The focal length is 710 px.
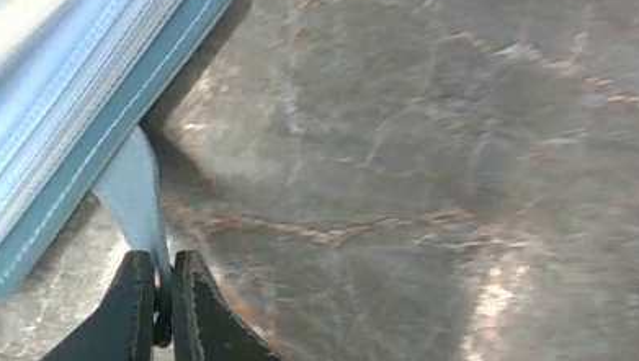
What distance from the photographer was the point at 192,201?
0.576ft

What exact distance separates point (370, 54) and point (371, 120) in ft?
0.050

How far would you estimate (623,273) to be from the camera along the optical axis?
0.538ft

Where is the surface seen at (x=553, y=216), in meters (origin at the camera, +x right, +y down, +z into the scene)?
(0.049, 0.008, 0.166)

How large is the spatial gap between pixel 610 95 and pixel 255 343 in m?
0.106

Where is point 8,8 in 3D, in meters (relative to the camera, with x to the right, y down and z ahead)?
(-0.072, -0.040, 0.154)

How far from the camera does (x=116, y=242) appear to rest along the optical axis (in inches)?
7.00

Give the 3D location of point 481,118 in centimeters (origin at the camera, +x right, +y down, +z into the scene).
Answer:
(3.5, -1.4, 16.7)

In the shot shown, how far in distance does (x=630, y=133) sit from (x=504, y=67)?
0.029 meters

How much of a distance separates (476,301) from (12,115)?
116 millimetres

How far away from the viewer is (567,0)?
16.5 centimetres

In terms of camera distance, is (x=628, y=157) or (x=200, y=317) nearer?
(x=200, y=317)

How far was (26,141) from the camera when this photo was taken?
0.160 meters

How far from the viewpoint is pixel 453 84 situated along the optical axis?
0.168 m

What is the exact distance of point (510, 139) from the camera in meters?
0.167

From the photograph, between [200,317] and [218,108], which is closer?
[200,317]

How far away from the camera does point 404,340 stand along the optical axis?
0.556 ft

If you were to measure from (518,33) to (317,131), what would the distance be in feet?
0.158

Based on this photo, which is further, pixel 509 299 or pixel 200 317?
pixel 509 299

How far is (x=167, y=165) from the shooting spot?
176mm

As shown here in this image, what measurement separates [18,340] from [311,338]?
0.264 ft
